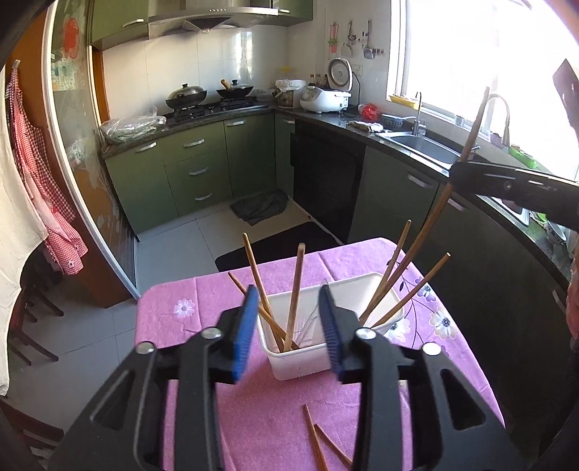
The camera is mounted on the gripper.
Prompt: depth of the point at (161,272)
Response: 1321mm

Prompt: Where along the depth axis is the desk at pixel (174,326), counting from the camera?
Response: 338mm

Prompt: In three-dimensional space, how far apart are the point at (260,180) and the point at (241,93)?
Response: 759mm

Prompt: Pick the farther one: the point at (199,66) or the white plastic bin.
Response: the point at (199,66)

